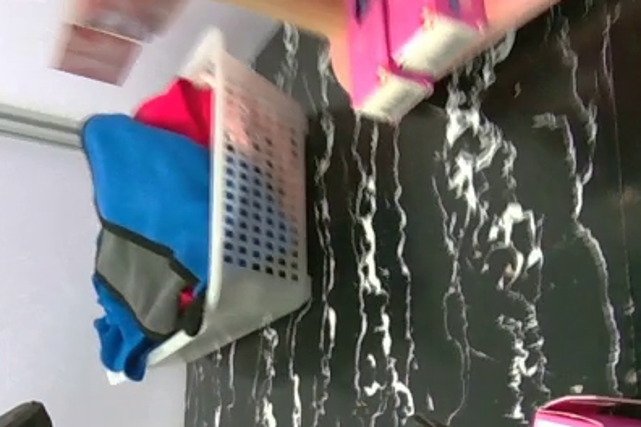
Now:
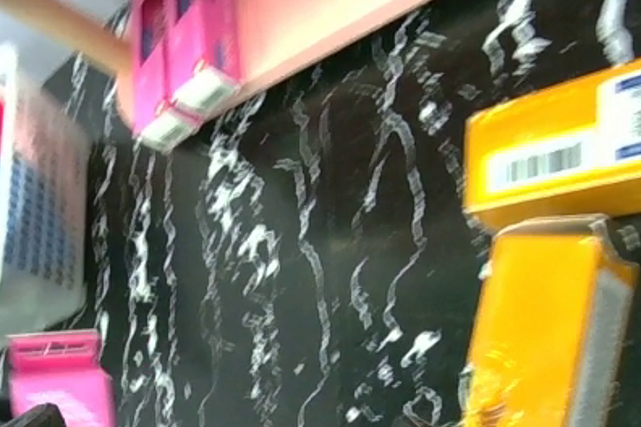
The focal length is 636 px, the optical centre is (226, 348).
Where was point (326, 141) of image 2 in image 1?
[608, 84]
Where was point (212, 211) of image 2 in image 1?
[454, 185]
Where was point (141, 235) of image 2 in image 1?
[368, 218]
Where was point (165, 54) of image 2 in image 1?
[385, 8]
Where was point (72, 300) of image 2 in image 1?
[297, 291]
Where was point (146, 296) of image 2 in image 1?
[378, 288]
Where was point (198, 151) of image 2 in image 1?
[432, 114]
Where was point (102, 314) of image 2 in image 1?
[329, 310]
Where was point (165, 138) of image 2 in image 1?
[391, 106]
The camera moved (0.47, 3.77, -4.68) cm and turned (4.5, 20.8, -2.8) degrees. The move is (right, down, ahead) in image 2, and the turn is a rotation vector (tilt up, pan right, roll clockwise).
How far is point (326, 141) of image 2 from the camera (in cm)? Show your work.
In image 1: (608, 84)
Lens distortion: small
Without the rotation = (608, 84) rotated by (-4.5, -20.8, 2.8) degrees = (344, 182)
Disparity in y = 182 - 141 = 41 px
Pixels from centre = 182 - 348 = -166 px
Depth = (focal length * move down - pixels from centre * move ahead) / disparity = (636 * 3.77 - (-166) * (-4.68)) / 41 = (2397.72 - 776.88) / 41 = 1620.84 / 41 = 39.5 cm
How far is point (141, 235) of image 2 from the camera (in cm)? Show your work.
In image 1: (368, 218)
Lens distortion: small
Without the rotation = (368, 218) rotated by (-4.5, -20.8, 2.8) degrees = (139, 273)
Disparity in y = 273 - 235 = 38 px
Pixels from centre = 273 - 348 = -75 px
Depth = (focal length * move down - pixels from centre * move ahead) / disparity = (636 * 3.77 - (-75) * (-4.68)) / 38 = (2397.72 - 351) / 38 = 2046.72 / 38 = 53.9 cm
